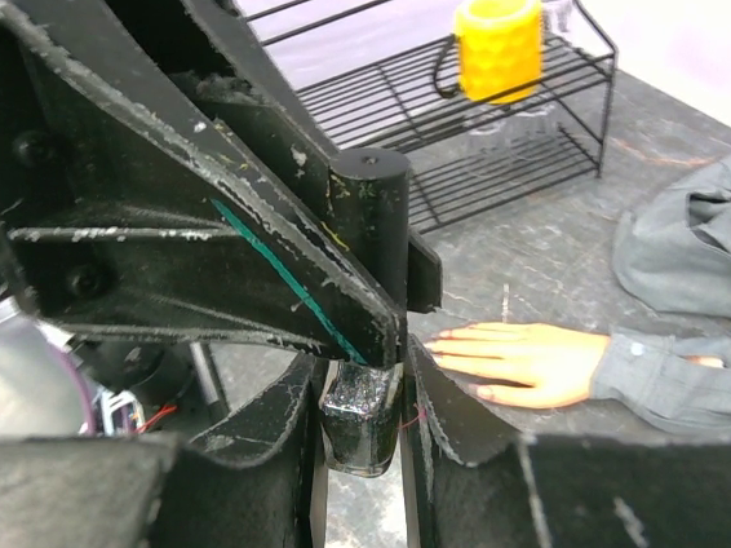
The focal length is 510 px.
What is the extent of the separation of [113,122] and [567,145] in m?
0.68

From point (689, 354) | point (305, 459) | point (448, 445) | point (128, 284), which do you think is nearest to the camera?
point (448, 445)

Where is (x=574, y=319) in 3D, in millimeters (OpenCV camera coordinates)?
(216, 48, 519)

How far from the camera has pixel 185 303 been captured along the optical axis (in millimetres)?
109

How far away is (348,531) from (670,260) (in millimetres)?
387

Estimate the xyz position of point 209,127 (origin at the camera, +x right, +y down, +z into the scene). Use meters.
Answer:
(-0.028, -0.026, 0.090)

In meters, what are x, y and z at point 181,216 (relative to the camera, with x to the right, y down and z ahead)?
(-0.035, -0.011, 0.097)

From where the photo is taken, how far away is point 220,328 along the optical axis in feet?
0.34

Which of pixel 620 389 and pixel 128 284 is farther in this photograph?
pixel 620 389

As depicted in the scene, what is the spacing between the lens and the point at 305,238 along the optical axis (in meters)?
0.09

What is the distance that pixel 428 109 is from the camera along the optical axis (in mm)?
791

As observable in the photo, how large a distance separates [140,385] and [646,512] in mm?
558

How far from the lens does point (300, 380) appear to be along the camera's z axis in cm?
10.4

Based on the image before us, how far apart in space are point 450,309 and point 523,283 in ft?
0.28

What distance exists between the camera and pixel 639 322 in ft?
1.64

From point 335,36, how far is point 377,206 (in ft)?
2.36

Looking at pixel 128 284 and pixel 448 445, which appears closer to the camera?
pixel 448 445

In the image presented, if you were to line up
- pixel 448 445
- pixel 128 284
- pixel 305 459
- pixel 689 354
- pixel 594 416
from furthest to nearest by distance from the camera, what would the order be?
pixel 594 416 > pixel 689 354 > pixel 128 284 > pixel 305 459 > pixel 448 445

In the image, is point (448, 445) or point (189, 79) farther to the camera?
point (189, 79)

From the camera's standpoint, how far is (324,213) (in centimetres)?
10.6

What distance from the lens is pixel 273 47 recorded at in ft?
2.27

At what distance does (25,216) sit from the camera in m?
0.10

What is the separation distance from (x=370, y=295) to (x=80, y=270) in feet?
0.22
